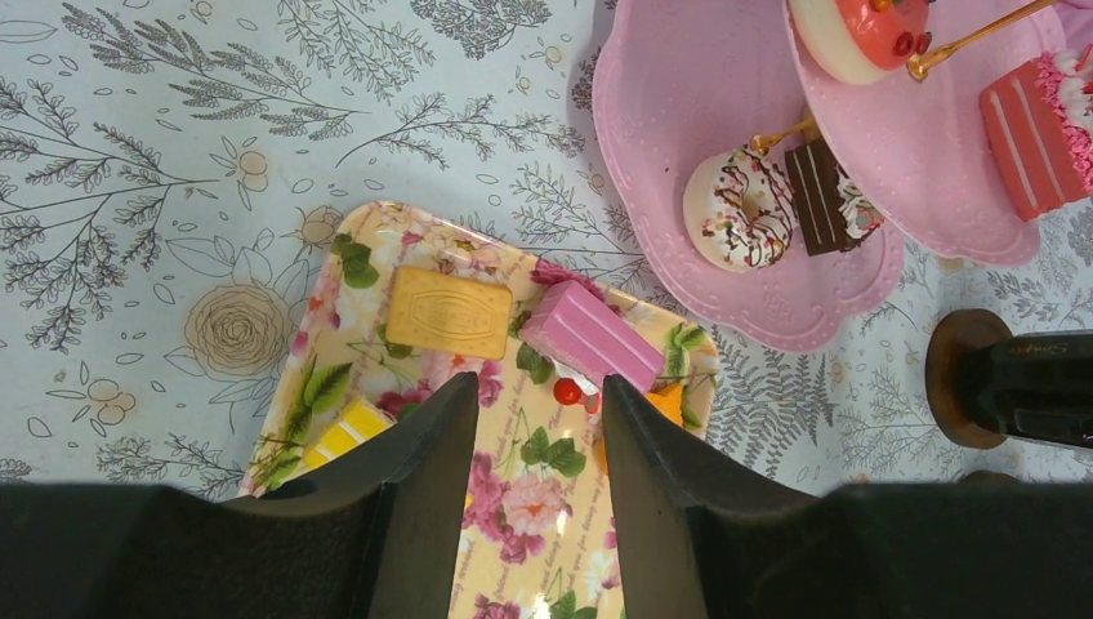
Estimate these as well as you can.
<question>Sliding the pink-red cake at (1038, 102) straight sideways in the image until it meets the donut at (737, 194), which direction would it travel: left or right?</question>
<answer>Left</answer>
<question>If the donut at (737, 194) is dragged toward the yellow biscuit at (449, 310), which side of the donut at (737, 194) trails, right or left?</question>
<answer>Right</answer>
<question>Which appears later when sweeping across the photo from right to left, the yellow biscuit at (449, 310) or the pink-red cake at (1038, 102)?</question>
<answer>The yellow biscuit</answer>
